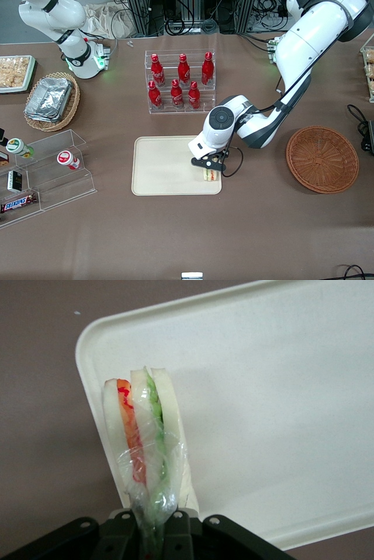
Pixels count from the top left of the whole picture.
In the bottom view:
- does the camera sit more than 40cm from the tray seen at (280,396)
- Nope
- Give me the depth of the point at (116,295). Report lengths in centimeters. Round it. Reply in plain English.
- From the lens, the point at (116,295) is about 20cm away.
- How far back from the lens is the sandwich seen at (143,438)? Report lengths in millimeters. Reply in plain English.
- The sandwich seen at (143,438) appears at a camera distance of 123mm.
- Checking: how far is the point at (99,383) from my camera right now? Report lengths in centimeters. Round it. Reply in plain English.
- The point at (99,383) sits 21cm from the camera.
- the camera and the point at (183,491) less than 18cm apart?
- Yep
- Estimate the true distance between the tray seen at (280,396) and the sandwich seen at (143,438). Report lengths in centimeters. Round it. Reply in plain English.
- The Euclidean distance from the tray seen at (280,396) to the sandwich seen at (143,438) measures 16cm.
